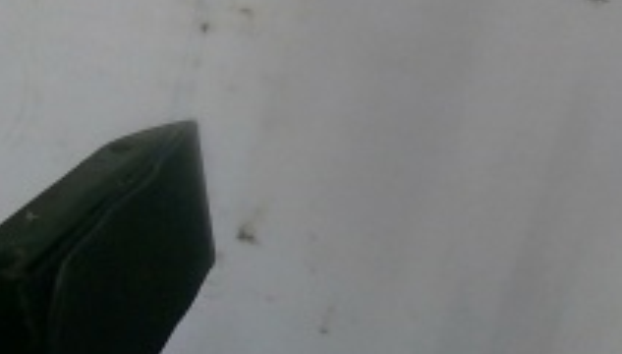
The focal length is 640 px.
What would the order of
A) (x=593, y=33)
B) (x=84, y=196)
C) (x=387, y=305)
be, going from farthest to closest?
(x=387, y=305)
(x=593, y=33)
(x=84, y=196)

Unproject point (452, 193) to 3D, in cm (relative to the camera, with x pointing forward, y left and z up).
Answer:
(20.5, -4.6, -0.5)

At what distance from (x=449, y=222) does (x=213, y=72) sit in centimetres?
9.9

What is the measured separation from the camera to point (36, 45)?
0.26m

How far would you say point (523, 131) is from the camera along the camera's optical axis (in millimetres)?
197

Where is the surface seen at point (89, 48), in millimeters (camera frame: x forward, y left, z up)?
(252, 80, 48)

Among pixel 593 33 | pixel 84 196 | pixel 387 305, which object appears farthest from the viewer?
pixel 387 305

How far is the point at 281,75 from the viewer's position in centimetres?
22.5

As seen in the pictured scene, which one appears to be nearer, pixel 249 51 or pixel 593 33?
pixel 593 33

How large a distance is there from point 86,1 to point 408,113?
0.13 metres

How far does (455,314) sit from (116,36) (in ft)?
0.52

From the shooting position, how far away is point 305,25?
0.727 ft

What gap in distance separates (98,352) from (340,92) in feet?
0.50

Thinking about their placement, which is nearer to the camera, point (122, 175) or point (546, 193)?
point (122, 175)

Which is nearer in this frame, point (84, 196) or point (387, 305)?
point (84, 196)

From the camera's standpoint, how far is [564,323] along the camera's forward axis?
0.19 metres

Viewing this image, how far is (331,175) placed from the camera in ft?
0.72

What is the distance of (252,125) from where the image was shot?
0.753ft

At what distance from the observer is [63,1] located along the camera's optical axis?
256 mm

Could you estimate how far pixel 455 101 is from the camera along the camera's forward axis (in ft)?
0.67

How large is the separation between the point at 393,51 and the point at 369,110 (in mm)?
21

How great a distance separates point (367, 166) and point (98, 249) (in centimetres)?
14.7

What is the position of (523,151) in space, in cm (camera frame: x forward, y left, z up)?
(19.7, -6.8, 0.8)
